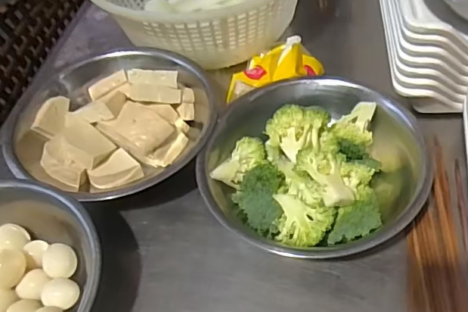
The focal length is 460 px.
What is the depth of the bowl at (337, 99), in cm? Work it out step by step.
Endpoints: (195, 168), (430, 168)
Physical span ≈ 19.8 cm
Apparent span = 430 - 195 = 235 px
Depth = focal length × physical span / apparent span = 460 × 19.8 / 235 = 38.8 cm
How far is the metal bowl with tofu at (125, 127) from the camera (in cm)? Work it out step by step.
Endpoints: (13, 173), (207, 76)
Physical span ≈ 20.7 cm
Apparent span = √((207 - 13)² + (173 - 76)²) = 217 px
Depth = focal length × physical span / apparent span = 460 × 20.7 / 217 = 43.9 cm
